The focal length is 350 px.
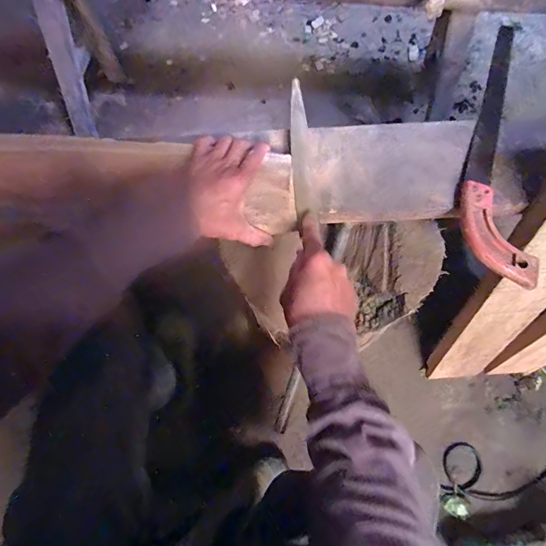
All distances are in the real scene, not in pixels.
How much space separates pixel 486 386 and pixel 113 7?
158.3cm

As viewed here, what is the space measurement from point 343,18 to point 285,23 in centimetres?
21.2

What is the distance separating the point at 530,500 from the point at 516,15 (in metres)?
1.00

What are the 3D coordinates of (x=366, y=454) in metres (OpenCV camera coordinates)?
(0.075, 0.145, 0.278)

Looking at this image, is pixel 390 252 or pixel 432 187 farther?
pixel 390 252

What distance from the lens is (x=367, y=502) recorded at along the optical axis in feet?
0.85

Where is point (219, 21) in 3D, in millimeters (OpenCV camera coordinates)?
(-186, -875, 1214)

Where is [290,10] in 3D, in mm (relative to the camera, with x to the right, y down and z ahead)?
(61, -907, 1207)

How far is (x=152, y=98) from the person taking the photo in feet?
3.67

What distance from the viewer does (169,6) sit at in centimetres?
121.5

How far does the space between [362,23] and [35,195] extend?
4.171 feet

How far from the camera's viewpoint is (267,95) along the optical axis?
1141 millimetres

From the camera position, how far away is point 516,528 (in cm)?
74.3

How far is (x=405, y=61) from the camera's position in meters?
1.19

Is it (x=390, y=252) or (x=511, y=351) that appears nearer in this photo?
(x=390, y=252)

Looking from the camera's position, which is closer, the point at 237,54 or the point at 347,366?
the point at 347,366

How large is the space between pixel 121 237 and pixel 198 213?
0.17m

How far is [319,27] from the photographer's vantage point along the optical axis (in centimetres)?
121.6

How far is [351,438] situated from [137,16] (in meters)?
1.45

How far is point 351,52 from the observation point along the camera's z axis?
47.44 inches

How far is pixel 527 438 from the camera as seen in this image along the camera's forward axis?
854 mm

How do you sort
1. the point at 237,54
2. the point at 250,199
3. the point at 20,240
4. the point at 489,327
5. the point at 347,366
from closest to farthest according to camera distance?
the point at 347,366 < the point at 250,199 < the point at 20,240 < the point at 489,327 < the point at 237,54

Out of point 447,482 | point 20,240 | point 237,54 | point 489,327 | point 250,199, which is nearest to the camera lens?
point 250,199
